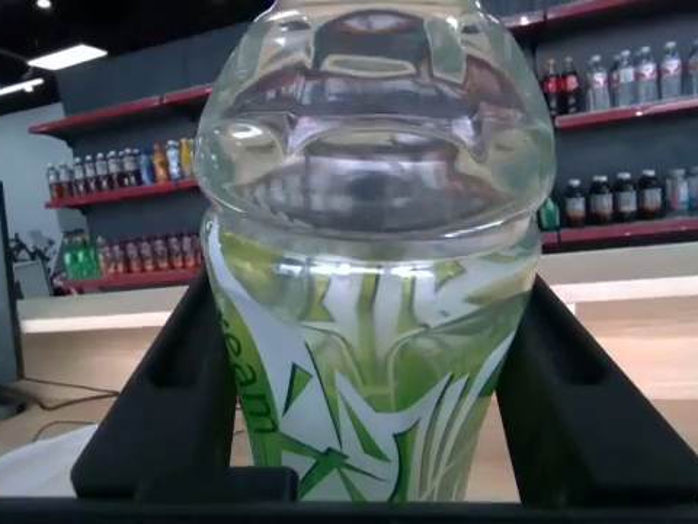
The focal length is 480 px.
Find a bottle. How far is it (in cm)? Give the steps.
Pixel: (646, 67)
Edges: (645, 47), (648, 102)
Apparent span = sqrt((648 - 645)^2 + (102 - 47)^2) = 55 px
Actual span: about 20.4 cm
Distance = focal length * actual span / apparent span = 480 * 20.4 / 55 = 178.0 cm
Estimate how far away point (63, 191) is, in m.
2.038
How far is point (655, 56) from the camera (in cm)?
169.8
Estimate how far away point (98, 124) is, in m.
2.106
